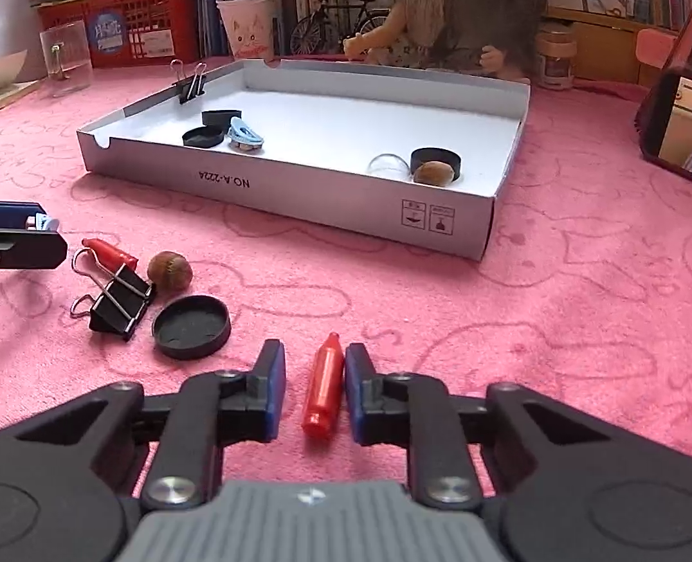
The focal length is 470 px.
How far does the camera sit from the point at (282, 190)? 10.1 inches
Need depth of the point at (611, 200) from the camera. 11.0 inches
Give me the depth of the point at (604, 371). 6.8 inches
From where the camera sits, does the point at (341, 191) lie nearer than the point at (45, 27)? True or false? true
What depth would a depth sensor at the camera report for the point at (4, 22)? 24.9 inches
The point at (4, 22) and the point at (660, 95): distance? 39.9 inches
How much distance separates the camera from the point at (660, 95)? 12.2 inches
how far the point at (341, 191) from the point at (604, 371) 6.0 inches
